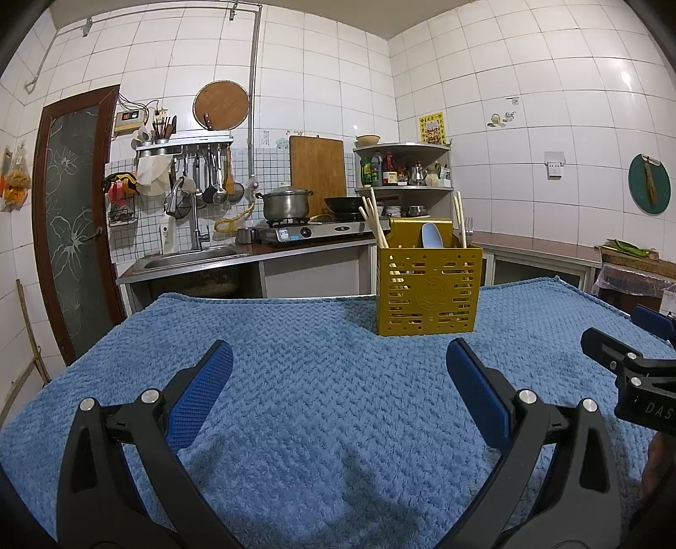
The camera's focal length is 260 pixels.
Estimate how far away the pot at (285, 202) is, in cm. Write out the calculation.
Physical size ≈ 16.5 cm
Opposite edges: (283, 186), (286, 218)
Size in pixels = √((286 − 283)² + (218 − 186)²) = 32 px
Distance from the camera = focal length × physical size / size in pixels = 260 × 16.5 / 32 = 134.1 cm
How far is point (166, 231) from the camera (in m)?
1.217
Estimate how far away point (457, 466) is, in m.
0.144
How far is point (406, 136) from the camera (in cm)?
207.0
